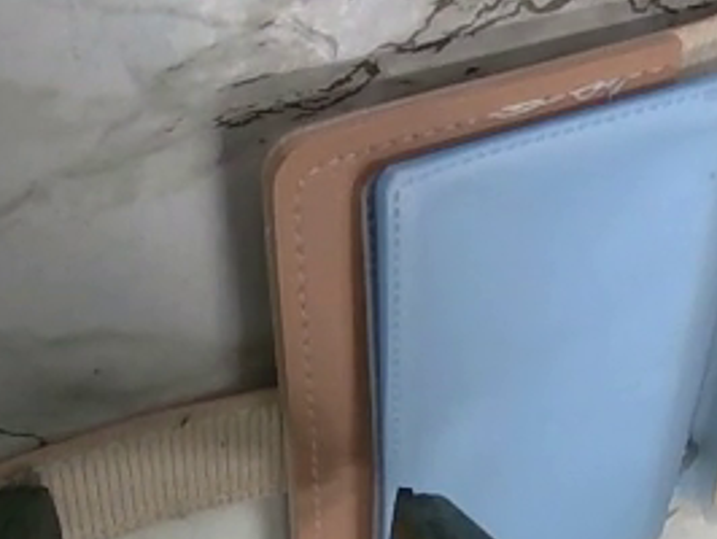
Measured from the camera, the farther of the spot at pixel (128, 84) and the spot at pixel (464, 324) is the spot at pixel (464, 324).
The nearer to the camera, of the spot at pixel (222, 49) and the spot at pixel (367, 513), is the spot at pixel (222, 49).
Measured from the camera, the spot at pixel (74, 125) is 0.121 m away.
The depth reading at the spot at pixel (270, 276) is 0.137 m.
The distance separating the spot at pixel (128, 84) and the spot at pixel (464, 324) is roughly 0.056 m.
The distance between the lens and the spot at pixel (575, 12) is 0.143 m.
